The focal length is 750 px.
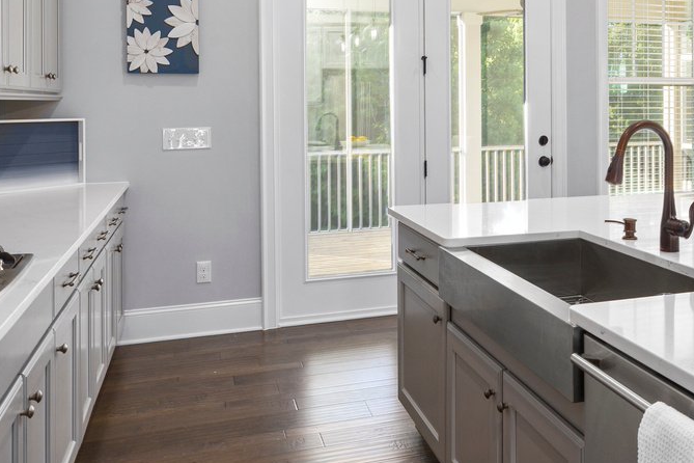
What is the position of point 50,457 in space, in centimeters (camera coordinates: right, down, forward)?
(-77, 58, 227)

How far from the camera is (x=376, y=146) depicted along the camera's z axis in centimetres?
438

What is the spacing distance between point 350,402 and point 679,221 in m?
1.76

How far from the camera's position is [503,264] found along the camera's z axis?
7.85 feet

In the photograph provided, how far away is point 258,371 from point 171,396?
42 cm

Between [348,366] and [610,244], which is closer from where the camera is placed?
[610,244]

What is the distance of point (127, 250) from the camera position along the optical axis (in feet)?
13.8

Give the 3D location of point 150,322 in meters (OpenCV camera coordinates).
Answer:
(-1.00, 0.44, 4.30)

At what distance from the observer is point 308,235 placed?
14.4ft

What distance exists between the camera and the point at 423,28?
4.29 metres

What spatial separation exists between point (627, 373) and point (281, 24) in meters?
3.28

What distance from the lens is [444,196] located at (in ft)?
14.8

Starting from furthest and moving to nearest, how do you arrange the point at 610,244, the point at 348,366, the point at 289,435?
the point at 348,366, the point at 289,435, the point at 610,244

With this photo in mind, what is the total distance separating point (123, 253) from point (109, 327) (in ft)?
2.25

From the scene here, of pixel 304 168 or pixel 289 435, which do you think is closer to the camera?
pixel 289 435

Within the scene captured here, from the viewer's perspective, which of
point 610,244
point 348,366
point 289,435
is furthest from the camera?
point 348,366

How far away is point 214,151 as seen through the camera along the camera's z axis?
13.9 ft

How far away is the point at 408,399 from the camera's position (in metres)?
2.85

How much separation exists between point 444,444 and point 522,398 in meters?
0.69

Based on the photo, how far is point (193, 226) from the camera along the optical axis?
4.28m

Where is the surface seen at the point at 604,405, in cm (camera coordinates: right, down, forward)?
(48, 32, 139)

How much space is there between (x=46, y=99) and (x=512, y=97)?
2.57 meters
